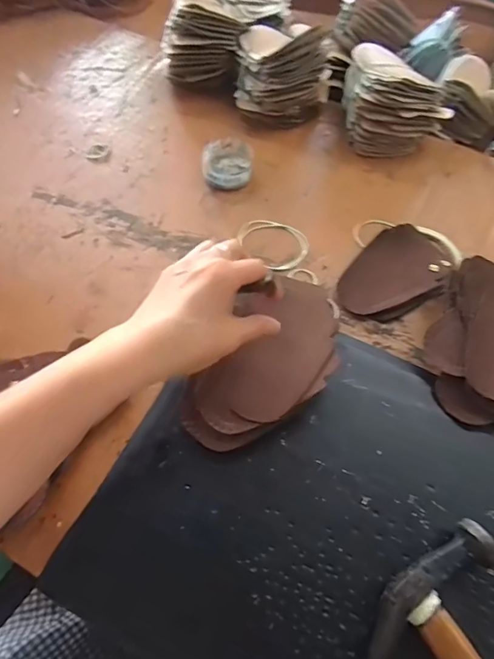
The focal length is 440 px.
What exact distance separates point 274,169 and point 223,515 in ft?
1.416

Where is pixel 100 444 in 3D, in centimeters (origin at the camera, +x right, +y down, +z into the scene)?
(-13.3, 10.5, 40.3)

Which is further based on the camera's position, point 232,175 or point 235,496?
point 232,175

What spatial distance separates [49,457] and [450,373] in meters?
0.343

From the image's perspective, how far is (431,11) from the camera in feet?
2.221

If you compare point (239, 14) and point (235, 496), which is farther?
point (239, 14)

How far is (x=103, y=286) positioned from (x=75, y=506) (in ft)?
0.761

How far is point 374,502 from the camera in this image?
36.9 centimetres

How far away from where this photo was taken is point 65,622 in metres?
0.395

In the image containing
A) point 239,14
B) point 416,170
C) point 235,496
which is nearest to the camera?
point 235,496

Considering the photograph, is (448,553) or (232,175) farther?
(232,175)

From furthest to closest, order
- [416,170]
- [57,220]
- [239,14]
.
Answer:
[239,14] → [416,170] → [57,220]

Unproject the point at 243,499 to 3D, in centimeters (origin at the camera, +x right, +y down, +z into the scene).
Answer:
(-0.3, 14.1, 36.8)

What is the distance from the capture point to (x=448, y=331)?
16.65 inches

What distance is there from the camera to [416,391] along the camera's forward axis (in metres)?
0.420

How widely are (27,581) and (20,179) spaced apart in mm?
455

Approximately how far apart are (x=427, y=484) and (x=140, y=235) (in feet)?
1.305

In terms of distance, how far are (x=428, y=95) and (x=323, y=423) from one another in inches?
17.01

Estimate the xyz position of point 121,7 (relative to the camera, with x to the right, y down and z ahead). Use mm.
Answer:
(-237, -605, 832)

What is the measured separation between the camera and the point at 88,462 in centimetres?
39.7

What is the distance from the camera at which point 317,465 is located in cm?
38.1

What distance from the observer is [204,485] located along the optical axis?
372 millimetres

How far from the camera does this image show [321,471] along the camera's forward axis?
1.242ft
